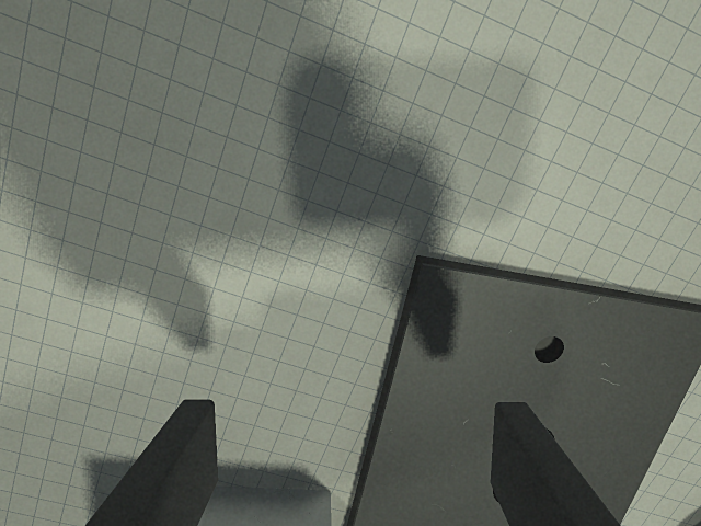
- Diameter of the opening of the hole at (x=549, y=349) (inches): 0.4
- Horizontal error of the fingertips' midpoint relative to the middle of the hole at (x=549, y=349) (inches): 2.7
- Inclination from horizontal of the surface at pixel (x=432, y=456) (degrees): 0
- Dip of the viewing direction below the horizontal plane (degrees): 70
